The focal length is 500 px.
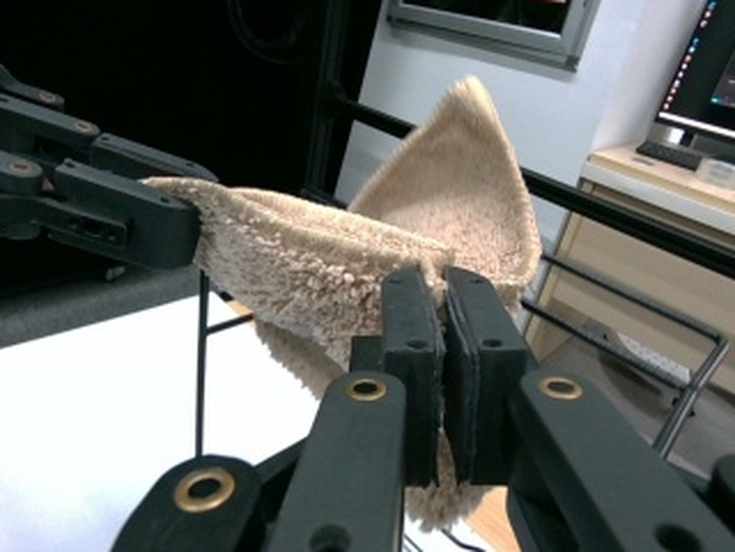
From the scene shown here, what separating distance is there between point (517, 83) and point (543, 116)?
114mm

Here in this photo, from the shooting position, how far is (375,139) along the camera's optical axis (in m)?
1.635

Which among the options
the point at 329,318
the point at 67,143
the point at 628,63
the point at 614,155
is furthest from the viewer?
the point at 614,155

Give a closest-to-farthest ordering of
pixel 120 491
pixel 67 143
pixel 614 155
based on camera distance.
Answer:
pixel 67 143 → pixel 120 491 → pixel 614 155

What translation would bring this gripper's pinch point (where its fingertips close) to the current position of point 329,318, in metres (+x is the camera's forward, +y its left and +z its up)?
(0.038, 0.024, -0.006)

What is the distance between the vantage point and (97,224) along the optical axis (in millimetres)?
149

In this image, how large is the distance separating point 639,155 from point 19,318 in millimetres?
1798

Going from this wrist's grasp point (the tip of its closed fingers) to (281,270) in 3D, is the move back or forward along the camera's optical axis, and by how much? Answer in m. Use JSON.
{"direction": "forward", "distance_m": 0.044}

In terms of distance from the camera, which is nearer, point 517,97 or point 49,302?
point 517,97

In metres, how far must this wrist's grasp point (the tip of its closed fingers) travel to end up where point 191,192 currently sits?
0.087

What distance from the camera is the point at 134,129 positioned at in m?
1.315

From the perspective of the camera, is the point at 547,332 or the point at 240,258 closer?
the point at 240,258

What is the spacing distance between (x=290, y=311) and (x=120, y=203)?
0.059m

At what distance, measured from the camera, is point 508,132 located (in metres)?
1.352

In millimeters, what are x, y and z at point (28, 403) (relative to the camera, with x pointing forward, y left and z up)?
(433, 287, -108)

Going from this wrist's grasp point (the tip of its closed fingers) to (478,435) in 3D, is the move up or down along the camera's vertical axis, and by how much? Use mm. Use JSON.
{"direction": "down", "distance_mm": 18}

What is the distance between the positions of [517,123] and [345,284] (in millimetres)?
1325

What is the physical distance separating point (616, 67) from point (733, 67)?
449 millimetres

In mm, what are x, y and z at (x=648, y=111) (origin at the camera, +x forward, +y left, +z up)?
(1410, -819, 478)

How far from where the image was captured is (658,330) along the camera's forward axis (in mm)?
1244

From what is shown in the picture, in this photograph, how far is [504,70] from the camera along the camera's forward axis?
131.8cm

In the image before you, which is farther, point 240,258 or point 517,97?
point 517,97

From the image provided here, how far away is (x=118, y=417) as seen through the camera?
436 millimetres

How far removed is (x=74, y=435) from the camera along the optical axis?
41.2cm

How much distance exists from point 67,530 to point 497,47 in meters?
1.362

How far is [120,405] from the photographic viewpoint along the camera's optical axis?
44.6 centimetres

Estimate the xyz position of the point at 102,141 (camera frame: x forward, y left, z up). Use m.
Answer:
(0.173, 0.090, 0.046)
